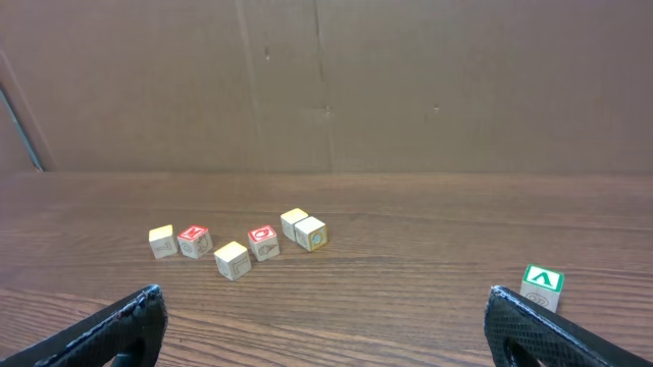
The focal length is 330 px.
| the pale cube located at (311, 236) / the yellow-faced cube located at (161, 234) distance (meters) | 0.207 |
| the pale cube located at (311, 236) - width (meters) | 0.044 |
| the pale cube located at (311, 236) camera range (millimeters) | 423 |
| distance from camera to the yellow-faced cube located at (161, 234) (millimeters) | 449 |
